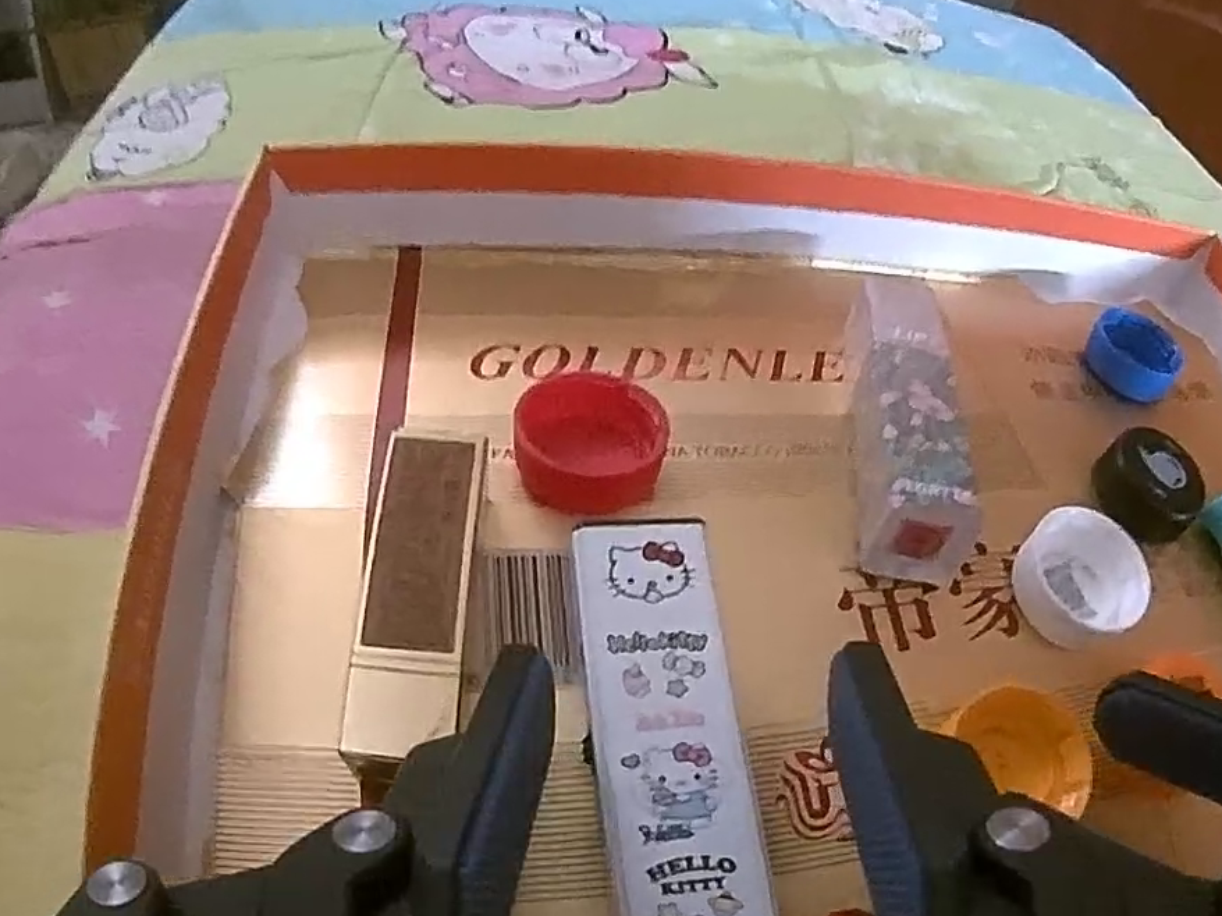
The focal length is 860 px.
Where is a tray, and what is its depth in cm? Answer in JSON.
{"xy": [178, 532], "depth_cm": 12.9}
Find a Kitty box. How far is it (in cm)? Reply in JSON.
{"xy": [672, 727], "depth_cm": 12.9}
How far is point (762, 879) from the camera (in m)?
0.116
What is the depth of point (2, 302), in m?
0.172
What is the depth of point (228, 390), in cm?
15.7
